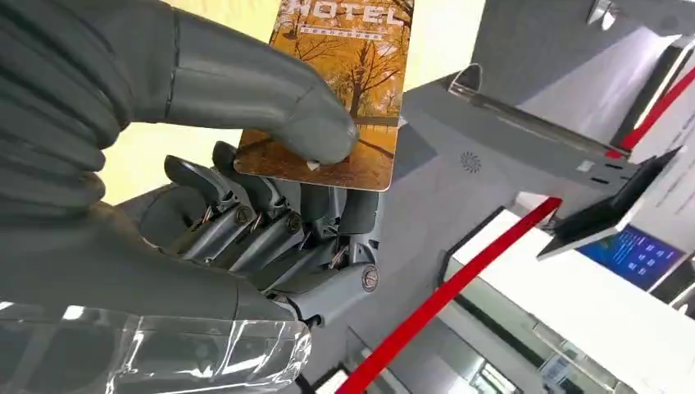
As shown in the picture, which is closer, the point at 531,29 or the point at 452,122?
the point at 452,122

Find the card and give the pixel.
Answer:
[341,90]

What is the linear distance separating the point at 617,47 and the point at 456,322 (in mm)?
3417

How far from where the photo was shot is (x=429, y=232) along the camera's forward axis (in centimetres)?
286.2

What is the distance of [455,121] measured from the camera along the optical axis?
1.42 m

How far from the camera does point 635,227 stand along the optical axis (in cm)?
643.1

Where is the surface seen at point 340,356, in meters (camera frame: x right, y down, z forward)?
(-0.062, 1.293, 2.921)

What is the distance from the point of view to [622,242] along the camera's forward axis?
6.41 m

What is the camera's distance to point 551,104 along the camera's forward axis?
10.771ft

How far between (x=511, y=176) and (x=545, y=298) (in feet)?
7.13

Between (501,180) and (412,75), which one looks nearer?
(412,75)

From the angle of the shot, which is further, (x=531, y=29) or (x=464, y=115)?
(x=531, y=29)

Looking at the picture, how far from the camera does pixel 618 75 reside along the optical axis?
4.41 m

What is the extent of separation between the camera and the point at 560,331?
2741 millimetres

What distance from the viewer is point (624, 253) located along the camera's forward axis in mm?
6427

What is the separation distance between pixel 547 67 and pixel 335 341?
8.890 ft

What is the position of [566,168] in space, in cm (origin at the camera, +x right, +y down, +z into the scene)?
(72.5, -10.4, 116.8)

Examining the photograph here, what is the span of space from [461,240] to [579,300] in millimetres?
1081
